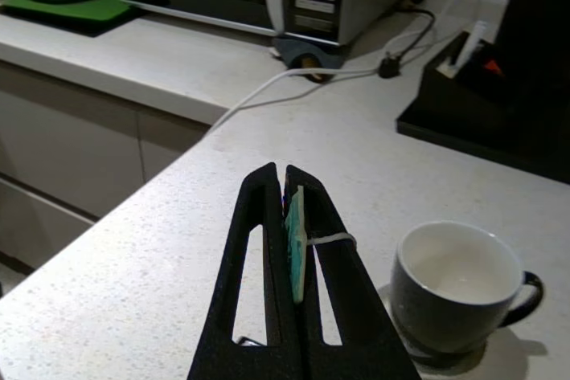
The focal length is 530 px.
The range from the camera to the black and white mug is 436 mm.
